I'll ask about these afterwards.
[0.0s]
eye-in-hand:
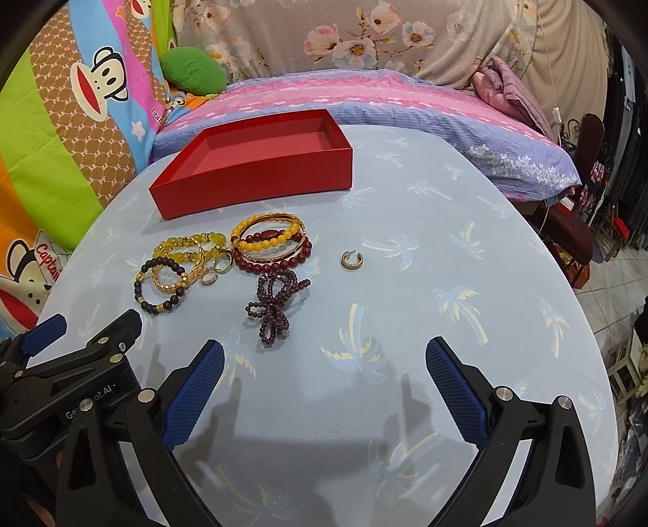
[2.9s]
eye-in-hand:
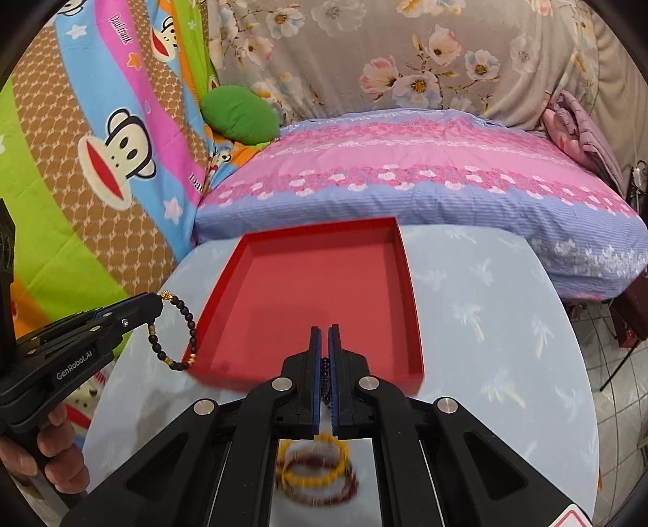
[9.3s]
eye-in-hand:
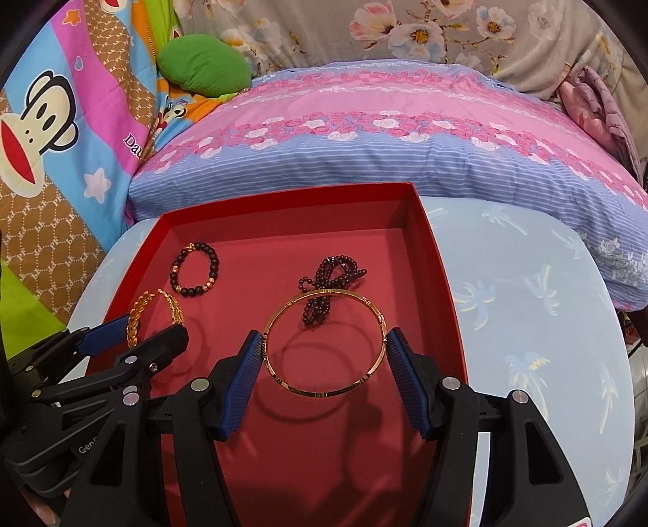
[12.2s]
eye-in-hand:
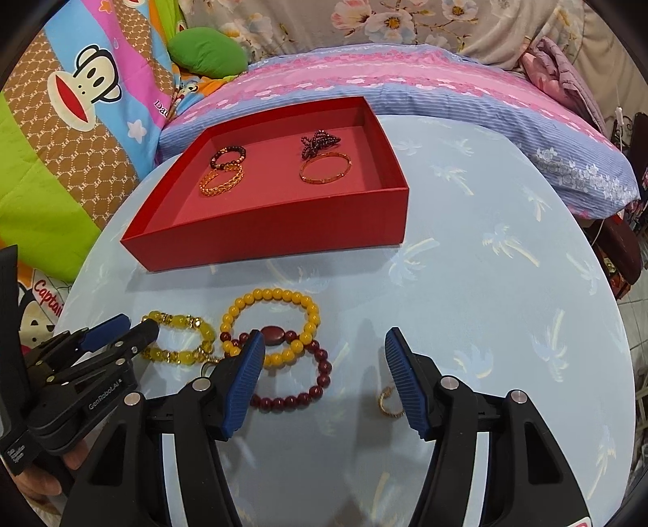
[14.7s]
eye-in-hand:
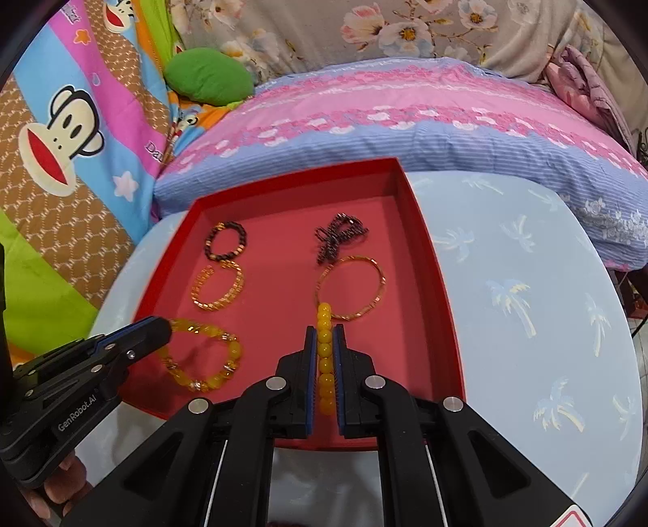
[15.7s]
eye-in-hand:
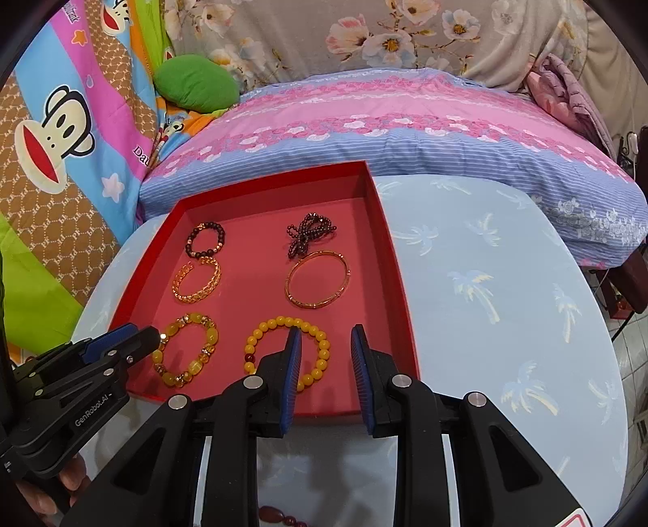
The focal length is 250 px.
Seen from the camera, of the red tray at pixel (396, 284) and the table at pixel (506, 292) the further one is the table.
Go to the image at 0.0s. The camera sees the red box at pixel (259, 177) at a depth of 9.9 in.
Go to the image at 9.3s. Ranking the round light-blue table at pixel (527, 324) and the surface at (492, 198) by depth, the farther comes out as the surface at (492, 198).
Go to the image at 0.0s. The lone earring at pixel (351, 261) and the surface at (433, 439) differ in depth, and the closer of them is the surface at (433, 439).
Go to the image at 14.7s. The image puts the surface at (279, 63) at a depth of 30.7 in.
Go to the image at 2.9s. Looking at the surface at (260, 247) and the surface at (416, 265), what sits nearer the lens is the surface at (416, 265).
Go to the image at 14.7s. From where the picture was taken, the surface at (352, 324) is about 7.2 in away.
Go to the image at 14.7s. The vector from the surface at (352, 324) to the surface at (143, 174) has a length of 19.5 in.
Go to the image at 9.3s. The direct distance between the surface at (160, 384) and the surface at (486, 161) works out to 15.7 in.
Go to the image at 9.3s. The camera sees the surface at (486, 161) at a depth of 9.1 in.
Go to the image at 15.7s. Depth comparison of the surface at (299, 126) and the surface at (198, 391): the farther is the surface at (299, 126).
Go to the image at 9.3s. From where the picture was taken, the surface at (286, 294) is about 7.5 in away.
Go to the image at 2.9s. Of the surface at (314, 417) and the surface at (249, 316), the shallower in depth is the surface at (314, 417).
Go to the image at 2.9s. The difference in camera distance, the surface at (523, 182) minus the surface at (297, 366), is 12.5 in.
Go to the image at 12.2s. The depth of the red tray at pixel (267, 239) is 6.9 in.
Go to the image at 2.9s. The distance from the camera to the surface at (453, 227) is 15.0 in.
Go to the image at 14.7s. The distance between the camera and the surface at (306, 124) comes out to 15.3 in.
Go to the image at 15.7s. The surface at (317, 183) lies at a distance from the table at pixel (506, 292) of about 8.8 in.
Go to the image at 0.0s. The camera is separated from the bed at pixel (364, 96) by 22.4 in.
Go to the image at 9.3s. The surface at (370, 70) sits 24.8 in from the camera.
